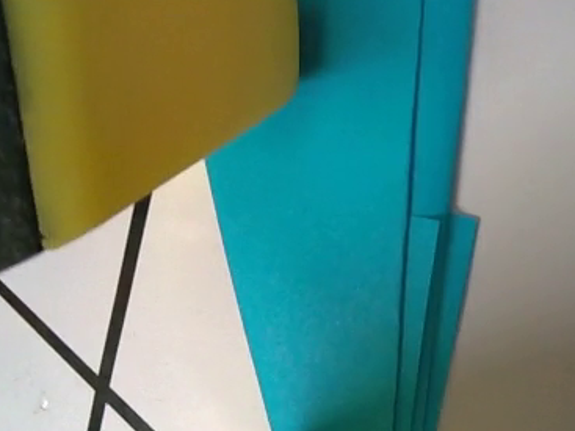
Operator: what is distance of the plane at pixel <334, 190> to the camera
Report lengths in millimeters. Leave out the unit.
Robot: 84
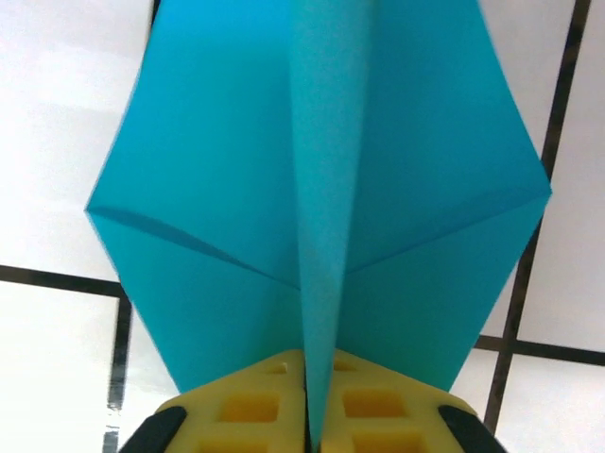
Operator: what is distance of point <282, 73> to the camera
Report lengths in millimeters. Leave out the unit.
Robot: 87
